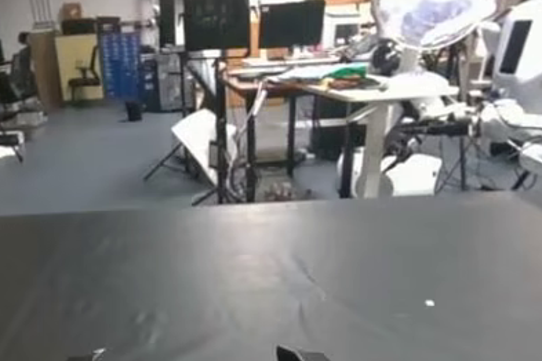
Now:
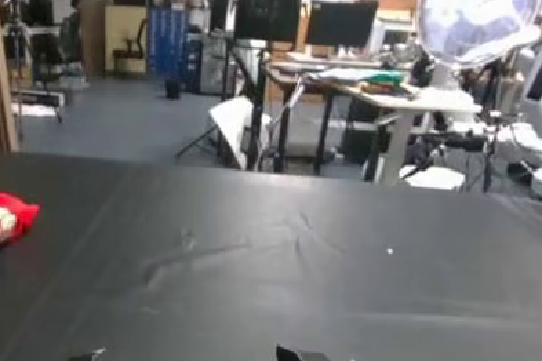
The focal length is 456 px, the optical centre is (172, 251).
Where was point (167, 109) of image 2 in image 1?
[130, 132]
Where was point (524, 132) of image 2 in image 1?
[510, 109]
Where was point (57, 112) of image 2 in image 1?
[16, 151]
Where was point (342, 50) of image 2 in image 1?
[297, 49]
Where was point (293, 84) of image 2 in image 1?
[253, 90]
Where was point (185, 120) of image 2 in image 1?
[149, 141]
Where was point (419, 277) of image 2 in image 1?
[484, 345]
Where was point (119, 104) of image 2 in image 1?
[80, 133]
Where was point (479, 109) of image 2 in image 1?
[455, 91]
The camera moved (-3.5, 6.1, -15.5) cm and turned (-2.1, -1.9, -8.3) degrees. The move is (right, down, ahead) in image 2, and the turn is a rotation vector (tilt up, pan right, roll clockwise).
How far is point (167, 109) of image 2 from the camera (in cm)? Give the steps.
In image 1: (130, 132)
Lens distortion: small
Corrected for the turn = (130, 132) rotated by (2.1, 1.9, 8.3) degrees = (164, 110)
Parallax in x = 164 − 167 = -3 px, too small to triangulate
Depth ≈ 516.7 cm
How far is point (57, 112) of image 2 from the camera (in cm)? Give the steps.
In image 1: (16, 151)
Lens distortion: small
Corrected for the turn = (16, 151) rotated by (2.1, 1.9, 8.3) degrees = (48, 114)
Parallax in x = 48 − 57 = -9 px, too small to triangulate
Depth ≈ 461.4 cm
